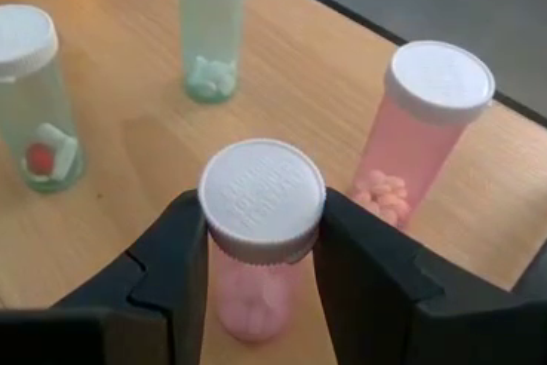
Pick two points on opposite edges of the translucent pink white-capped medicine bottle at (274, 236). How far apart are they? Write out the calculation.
Physical size ≈ 2.0 cm
Opposite edges: (217, 246), (316, 230)
Size in pixels = √((316 - 217)² + (246 - 230)²) = 100 px
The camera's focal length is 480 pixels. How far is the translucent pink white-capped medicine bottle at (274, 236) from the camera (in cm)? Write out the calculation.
Depth = focal length · physical size / size in pixels = 480 · 2.0 / 100 = 9.6 cm
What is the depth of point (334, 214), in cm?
9.0
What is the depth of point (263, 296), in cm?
11.3
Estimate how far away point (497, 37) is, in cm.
186.2
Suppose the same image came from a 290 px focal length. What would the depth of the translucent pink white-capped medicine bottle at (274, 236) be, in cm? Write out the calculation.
Depth = focal length · physical size / size in pixels = 290 · 2.0 / 100 = 5.8 cm
